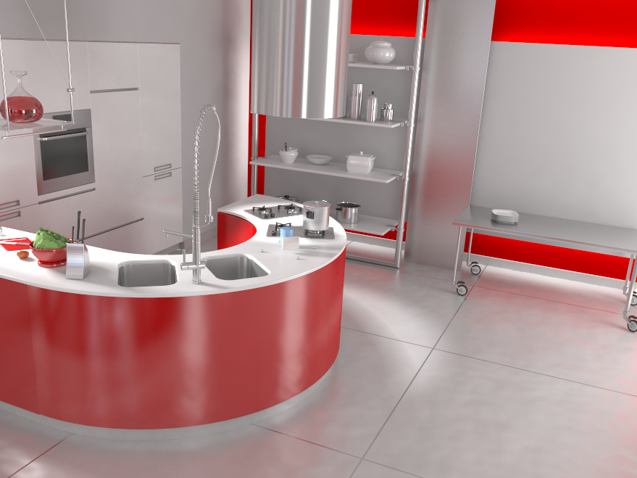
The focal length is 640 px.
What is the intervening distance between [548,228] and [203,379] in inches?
137

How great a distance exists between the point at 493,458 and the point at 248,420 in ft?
4.55

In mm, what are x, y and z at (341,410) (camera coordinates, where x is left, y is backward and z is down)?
(-141, -3892, 1041)

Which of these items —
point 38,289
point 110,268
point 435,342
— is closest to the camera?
point 38,289

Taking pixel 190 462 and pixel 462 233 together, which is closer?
pixel 190 462

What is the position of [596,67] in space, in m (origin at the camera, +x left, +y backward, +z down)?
(-2.39, -5.56, -1.48)

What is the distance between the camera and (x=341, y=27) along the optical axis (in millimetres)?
4071

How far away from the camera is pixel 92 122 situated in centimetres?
519

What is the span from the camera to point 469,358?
4635 mm

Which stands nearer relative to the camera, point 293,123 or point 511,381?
point 511,381

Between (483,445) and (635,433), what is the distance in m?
0.98

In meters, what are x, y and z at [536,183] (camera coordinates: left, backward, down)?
(-2.03, -6.00, -0.51)

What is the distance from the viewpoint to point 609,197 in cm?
578

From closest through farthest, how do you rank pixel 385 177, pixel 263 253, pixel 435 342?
1. pixel 263 253
2. pixel 435 342
3. pixel 385 177

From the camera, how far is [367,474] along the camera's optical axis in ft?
10.9

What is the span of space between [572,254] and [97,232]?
4462 millimetres

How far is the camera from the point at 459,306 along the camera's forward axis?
557 centimetres

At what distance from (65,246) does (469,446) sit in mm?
2495

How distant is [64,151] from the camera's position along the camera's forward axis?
4.97m

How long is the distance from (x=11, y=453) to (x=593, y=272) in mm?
5260

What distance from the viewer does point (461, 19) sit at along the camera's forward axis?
5.85 meters

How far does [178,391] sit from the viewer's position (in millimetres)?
3405

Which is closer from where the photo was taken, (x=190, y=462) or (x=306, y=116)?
(x=190, y=462)
